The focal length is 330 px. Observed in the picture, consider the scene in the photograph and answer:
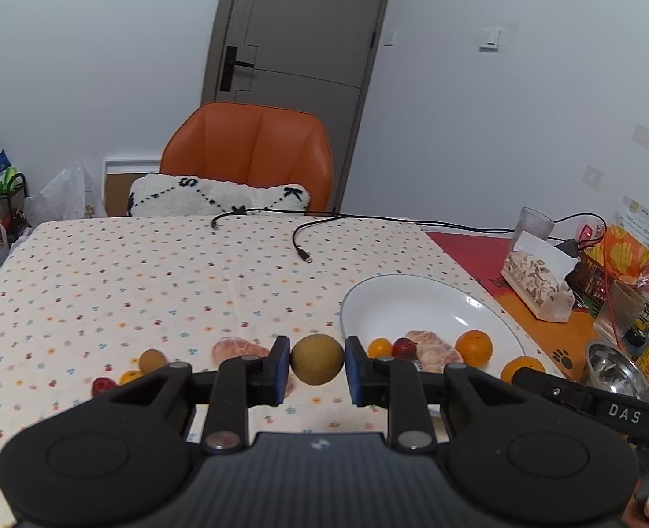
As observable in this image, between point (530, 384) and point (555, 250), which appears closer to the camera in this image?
point (530, 384)

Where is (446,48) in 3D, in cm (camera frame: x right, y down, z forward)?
(50.7, -88.9, 107.8)

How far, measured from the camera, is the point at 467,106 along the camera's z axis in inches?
40.86

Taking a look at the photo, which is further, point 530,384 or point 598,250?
point 598,250

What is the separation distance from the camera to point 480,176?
1.03 meters

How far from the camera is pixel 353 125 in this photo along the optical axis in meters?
1.75

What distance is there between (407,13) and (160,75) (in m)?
1.25

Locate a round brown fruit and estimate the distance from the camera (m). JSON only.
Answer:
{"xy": [317, 360], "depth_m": 0.142}

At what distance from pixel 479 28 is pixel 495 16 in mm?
91

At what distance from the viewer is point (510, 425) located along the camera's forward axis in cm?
5.8

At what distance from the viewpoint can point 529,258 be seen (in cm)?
48.8

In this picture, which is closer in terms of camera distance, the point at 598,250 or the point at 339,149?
the point at 598,250

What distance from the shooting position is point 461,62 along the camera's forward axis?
1.02 m

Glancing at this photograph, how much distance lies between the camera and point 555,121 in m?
0.72

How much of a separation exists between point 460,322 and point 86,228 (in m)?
0.54

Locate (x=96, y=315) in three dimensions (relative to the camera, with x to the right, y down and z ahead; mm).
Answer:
(-228, 51, 269)

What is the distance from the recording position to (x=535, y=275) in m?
0.46

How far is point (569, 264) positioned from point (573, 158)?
495 mm
